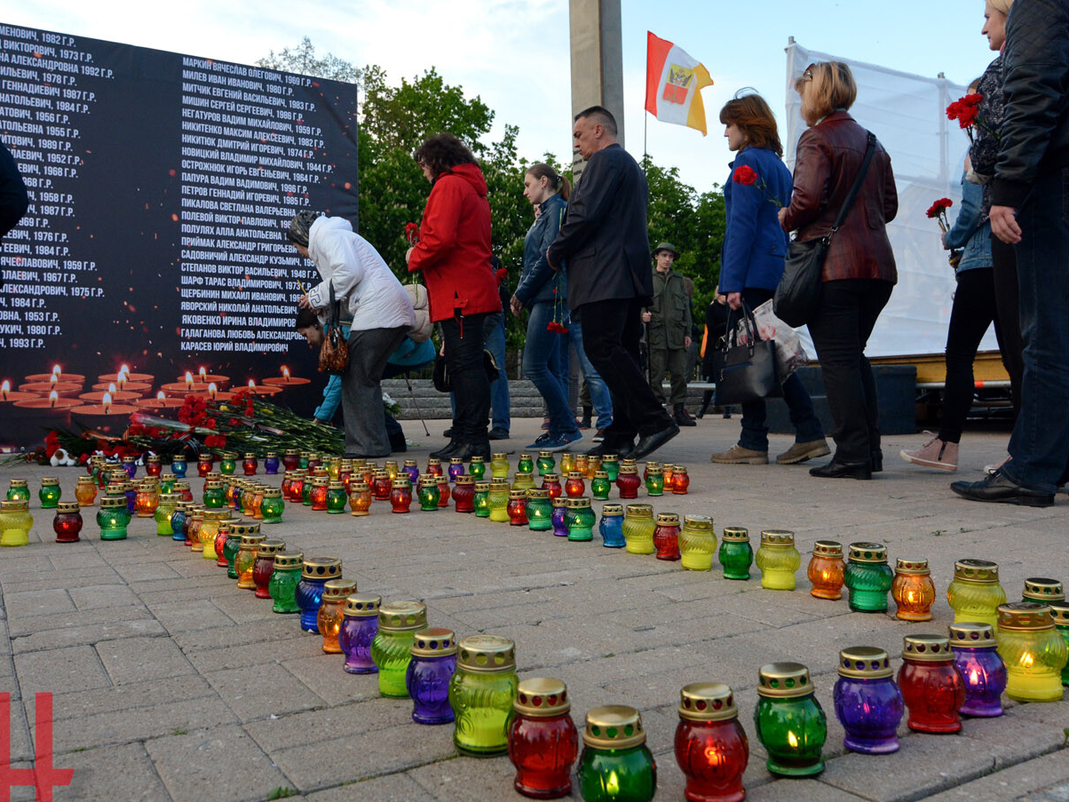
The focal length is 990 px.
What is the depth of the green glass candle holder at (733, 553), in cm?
310.9
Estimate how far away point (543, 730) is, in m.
1.523
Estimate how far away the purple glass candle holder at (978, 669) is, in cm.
187.5
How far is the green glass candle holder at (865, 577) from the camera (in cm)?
270.5
